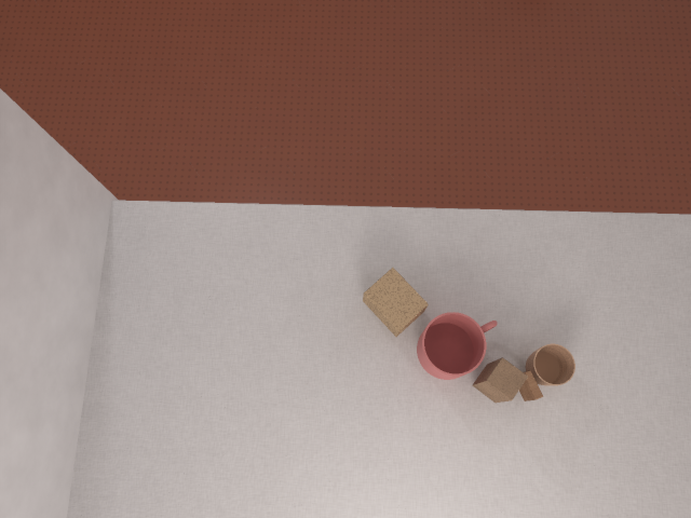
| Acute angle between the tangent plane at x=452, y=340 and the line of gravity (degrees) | 90° |
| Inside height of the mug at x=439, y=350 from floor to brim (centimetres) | 8 cm |
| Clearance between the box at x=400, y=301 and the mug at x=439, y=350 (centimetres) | 2 cm |
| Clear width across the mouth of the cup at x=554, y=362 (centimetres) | 6 cm |
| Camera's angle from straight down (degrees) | 15° |
